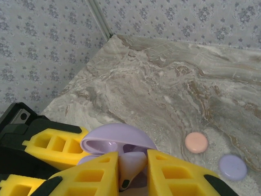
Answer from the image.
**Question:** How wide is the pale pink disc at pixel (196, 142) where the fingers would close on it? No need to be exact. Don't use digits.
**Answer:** Five centimetres

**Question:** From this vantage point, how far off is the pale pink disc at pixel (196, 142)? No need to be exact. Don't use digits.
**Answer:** Thirty-six centimetres

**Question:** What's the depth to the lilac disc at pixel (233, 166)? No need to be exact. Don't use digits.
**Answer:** Thirty-one centimetres

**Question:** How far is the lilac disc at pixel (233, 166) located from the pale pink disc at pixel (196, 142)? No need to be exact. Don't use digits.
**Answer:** Eight centimetres

